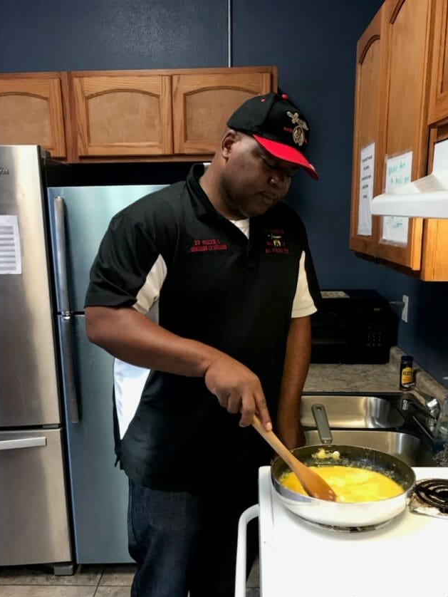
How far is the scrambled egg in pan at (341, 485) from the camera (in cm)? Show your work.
Edges: (279, 478), (403, 491)
Real span ≈ 27.3 cm
Span in pixels = √((403 - 279)² + (491 - 478)²) = 125 px
Focal length ≈ 580 px
Depth = focal length × real span / span in pixels = 580 × 27.3 / 125 = 126.7 cm
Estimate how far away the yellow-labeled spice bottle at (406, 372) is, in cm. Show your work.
Edges: (407, 355), (406, 390)
Real span ≈ 13.3 cm
Span in pixels = √((407 - 406)² + (390 - 355)²) = 35 px
Depth = focal length × real span / span in pixels = 580 × 13.3 / 35 = 220.4 cm
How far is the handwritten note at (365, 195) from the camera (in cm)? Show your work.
Edges: (367, 145), (364, 236)
Real span ≈ 31.4 cm
Span in pixels = √((367 - 364)² + (236 - 145)²) = 91 px
Depth = focal length × real span / span in pixels = 580 × 31.4 / 91 = 200.1 cm
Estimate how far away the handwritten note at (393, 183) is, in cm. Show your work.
Edges: (398, 154), (394, 244)
Real span ≈ 24.9 cm
Span in pixels = √((398 - 394)² + (244 - 154)²) = 90 px
Depth = focal length × real span / span in pixels = 580 × 24.9 / 90 = 160.5 cm
